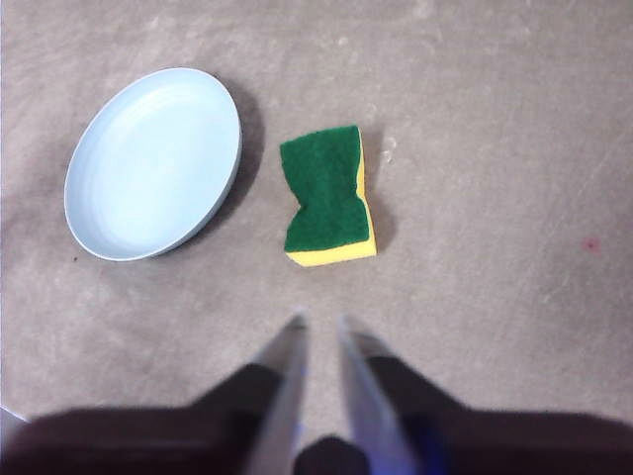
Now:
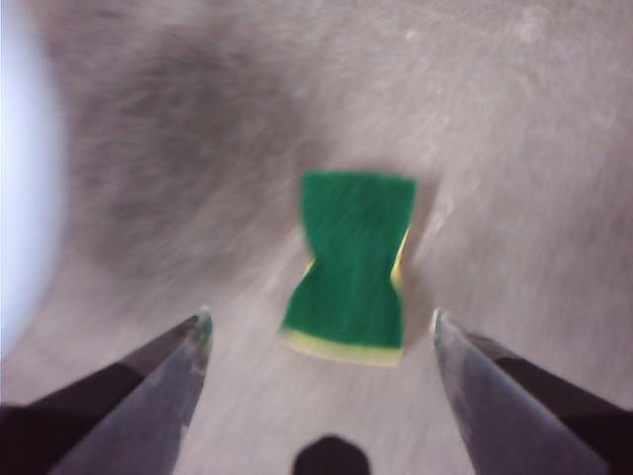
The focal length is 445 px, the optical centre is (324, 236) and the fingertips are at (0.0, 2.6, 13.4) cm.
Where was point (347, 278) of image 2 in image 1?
[324, 204]
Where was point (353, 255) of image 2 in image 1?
[325, 187]
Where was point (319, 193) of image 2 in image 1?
[292, 154]
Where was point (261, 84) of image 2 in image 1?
[245, 106]
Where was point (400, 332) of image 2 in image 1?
[367, 225]
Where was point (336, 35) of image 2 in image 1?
[290, 58]
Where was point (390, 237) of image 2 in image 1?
[348, 165]
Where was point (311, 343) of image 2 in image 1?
[308, 253]
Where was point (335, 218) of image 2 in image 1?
[306, 166]
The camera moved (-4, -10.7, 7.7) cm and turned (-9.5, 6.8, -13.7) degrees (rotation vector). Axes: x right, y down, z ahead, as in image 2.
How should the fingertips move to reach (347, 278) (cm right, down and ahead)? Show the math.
Same point in image 1: (324, 204)
Lens distortion: small
Without the rotation = (324, 204) rotated by (9.5, -6.8, 13.7) degrees = (287, 123)
Parallax in y = 123 - 278 = -155 px
Pixels from centre = 123 - 236 = -113 px
Depth = (focal length * move down - pixels from centre * move ahead) / parallax = (445 * (-10.7) - (-113) * 7.7) / (-155) = (-4761.5 - (-870.1)) / (-155) = -3891.4 / (-155) = 25.1 cm
Right of the camera = (x - centre x) * depth / focal length = (347 - 324) * 25.1 / 445 = 1.3 cm
Down from the camera = (y - centre y) * depth / focal length = (278 - 236) * 25.1 / 445 = 2.4 cm
Offset = (right, down, depth) - fingertips = (1.3, 2.4, 25.1) - (0.0, 2.6, 13.4) = (1.3, -0.2, 11.7) cm
Between the fingers? no
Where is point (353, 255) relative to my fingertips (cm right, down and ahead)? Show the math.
Same point in image 1: (325, 187)
Lens distortion: small
Without the rotation = (325, 187) rotated by (9.5, -6.8, 13.7) degrees = (293, 106)
Parallax in y = 106 - 255 = -149 px
Pixels from centre = 106 - 236 = -130 px
Depth = (focal length * move down - pixels from centre * move ahead) / parallax = (445 * (-10.7) - (-130) * 7.7) / (-149) = (-4761.5 - (-1001)) / (-149) = -3760.5 / (-149) = 25.2 cm
Right of the camera = (x - centre x) * depth / focal length = (353 - 324) * 25.2 / 445 = 1.6 cm
Down from the camera = (y - centre y) * depth / focal length = (255 - 236) * 25.2 / 445 = 1.1 cm
Offset = (right, down, depth) - fingertips = (1.6, 1.1, 25.2) - (0.0, 2.6, 13.4) = (1.6, -1.5, 11.8) cm
Between the fingers? no
